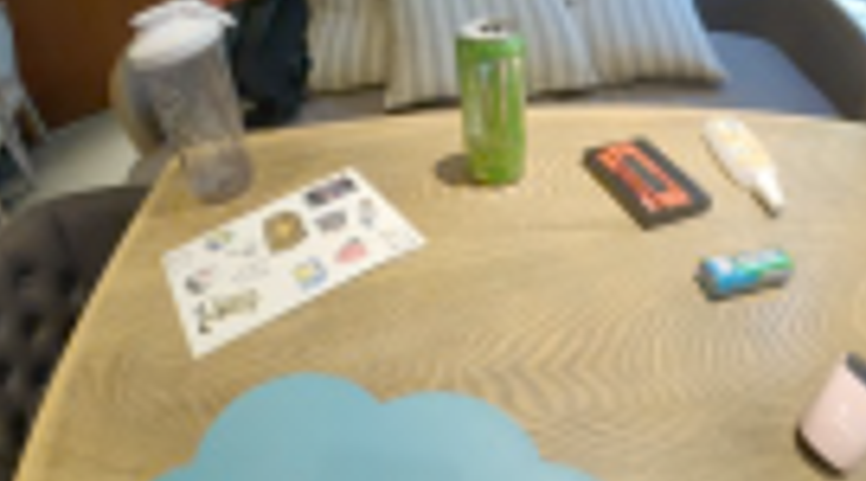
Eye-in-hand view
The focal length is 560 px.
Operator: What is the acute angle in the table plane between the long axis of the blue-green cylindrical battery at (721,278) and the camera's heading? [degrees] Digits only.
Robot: 88
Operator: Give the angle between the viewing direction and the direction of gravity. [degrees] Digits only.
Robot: 50
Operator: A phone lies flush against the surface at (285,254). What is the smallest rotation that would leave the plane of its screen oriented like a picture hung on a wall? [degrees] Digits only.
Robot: 89
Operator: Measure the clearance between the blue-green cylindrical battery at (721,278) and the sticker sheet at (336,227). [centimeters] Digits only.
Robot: 24.0
